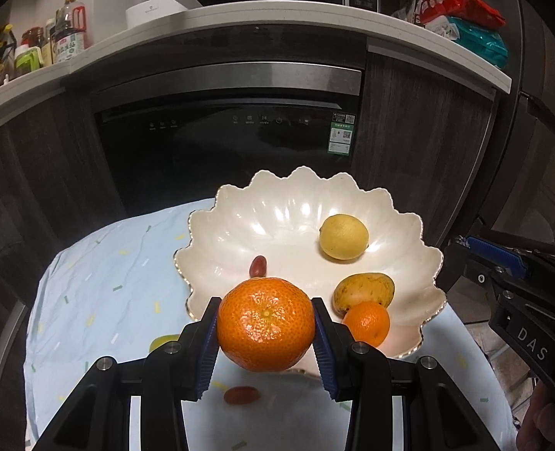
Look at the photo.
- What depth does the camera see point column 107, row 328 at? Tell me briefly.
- Relative to the camera, point column 107, row 328 sits at a depth of 0.204 m.
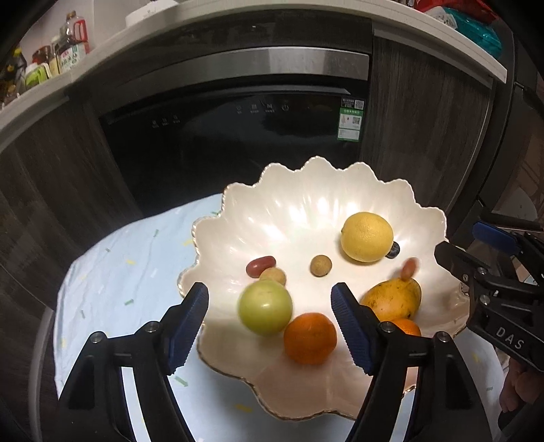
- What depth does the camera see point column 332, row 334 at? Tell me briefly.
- Relative to the camera, point column 332, row 334 sits at a depth of 0.150 m.
